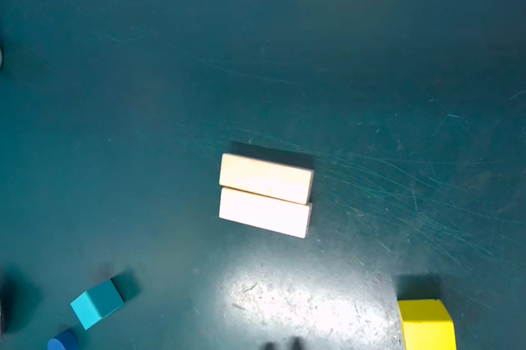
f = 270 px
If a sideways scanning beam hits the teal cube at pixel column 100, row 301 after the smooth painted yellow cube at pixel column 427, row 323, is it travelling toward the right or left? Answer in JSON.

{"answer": "left"}

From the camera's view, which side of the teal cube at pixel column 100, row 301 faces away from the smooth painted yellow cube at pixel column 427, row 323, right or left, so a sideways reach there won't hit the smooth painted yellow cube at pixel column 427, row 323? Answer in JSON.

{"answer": "left"}

